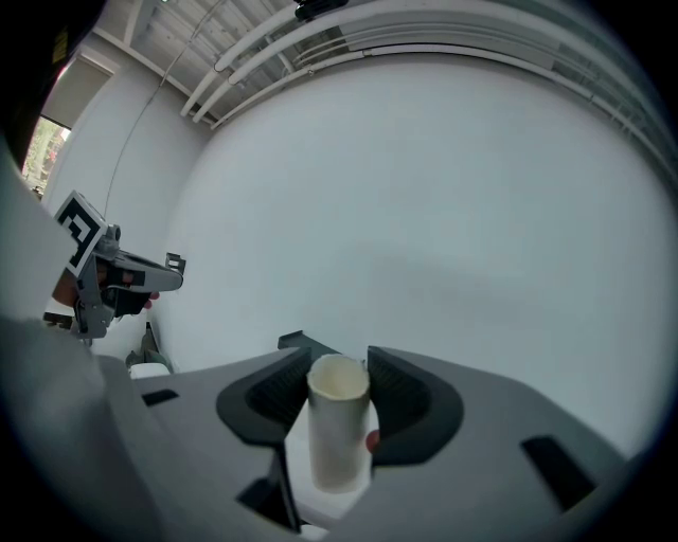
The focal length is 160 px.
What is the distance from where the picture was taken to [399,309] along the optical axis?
299mm

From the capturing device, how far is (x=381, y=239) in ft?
1.10

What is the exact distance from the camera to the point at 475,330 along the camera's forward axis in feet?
0.78

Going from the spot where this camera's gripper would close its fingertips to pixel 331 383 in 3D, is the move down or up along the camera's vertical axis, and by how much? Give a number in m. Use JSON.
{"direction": "down", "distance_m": 0.023}

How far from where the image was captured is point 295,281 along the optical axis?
402 millimetres

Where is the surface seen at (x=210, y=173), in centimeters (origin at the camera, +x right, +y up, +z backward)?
(-93.9, 68.8, -85.0)

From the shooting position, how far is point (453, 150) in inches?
11.89

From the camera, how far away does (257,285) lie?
1.479ft

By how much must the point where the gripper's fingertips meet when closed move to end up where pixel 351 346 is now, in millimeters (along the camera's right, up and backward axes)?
(27, -113, -215)

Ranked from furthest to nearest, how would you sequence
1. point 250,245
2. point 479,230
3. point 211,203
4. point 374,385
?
point 211,203 → point 250,245 → point 479,230 → point 374,385

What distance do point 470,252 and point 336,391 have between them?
0.33 meters

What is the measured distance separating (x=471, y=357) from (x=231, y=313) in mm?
677

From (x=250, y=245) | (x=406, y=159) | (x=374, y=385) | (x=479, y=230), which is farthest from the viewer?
(x=250, y=245)

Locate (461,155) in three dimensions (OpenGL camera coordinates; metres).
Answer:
(0.300, 0.286, -0.293)

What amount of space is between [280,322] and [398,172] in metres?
0.49

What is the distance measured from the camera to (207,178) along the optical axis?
0.85m

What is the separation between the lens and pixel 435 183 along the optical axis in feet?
1.02

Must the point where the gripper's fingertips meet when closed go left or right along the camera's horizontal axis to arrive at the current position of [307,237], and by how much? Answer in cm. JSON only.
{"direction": "left", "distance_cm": 8.2}

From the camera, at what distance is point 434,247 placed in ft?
0.96

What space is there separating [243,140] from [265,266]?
94.7 centimetres

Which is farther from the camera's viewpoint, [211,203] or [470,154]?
[211,203]

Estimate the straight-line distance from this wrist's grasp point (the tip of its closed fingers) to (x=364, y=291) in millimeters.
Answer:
232

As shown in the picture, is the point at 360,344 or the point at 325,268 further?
the point at 325,268

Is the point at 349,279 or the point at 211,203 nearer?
the point at 349,279

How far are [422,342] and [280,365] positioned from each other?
0.934ft

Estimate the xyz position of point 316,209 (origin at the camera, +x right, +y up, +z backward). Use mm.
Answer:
(-69, 163, -416)

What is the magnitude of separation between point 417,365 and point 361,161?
474mm
